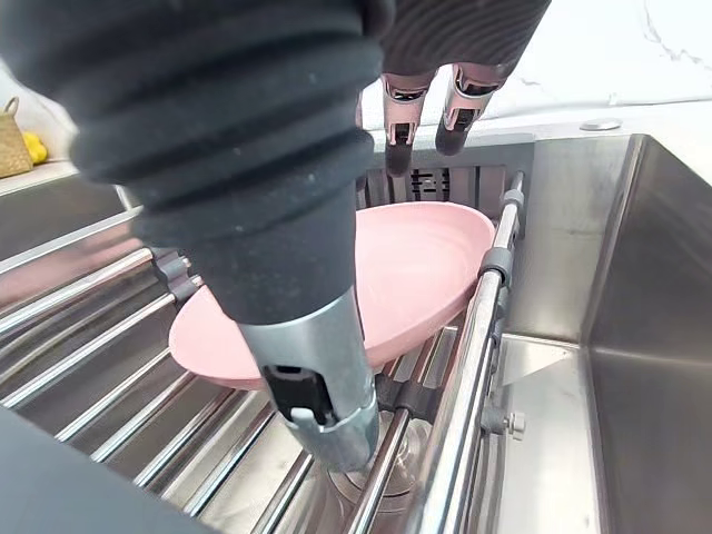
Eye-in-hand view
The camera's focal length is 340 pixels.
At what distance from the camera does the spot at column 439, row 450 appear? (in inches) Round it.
Roughly 3 inches from the viewpoint.
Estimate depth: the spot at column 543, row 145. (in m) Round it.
0.28 metres.
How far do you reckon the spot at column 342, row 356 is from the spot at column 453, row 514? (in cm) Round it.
Looks like 4 centimetres.
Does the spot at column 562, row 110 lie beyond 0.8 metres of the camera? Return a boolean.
false
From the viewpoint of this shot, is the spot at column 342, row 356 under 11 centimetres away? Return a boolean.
true
